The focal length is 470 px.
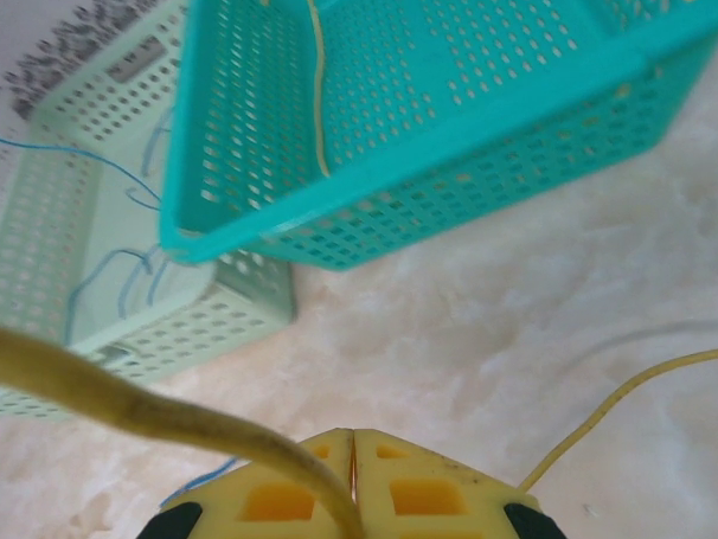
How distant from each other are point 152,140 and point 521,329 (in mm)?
428

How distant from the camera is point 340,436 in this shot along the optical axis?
0.279ft

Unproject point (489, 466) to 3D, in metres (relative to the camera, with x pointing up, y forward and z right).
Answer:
(-0.086, 0.203, 0.057)

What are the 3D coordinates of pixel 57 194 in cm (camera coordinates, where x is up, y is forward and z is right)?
(7.4, 45.3, -29.8)

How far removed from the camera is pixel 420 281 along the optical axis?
261 millimetres

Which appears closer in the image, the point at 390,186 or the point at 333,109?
the point at 390,186

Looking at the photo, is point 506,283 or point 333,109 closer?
point 506,283

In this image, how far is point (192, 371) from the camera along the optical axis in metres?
0.318

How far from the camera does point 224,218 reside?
0.788 feet

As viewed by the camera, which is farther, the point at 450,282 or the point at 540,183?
the point at 450,282

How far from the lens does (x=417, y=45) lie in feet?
1.121

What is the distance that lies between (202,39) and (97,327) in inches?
9.91

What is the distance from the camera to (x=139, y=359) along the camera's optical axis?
284mm

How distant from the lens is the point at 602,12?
0.262 metres

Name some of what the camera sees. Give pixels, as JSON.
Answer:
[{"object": "thin yellow cable", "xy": [128, 402]}]

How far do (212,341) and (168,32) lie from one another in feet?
1.043

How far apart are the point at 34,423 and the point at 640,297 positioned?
0.452 metres

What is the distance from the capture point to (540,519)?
0.197ft
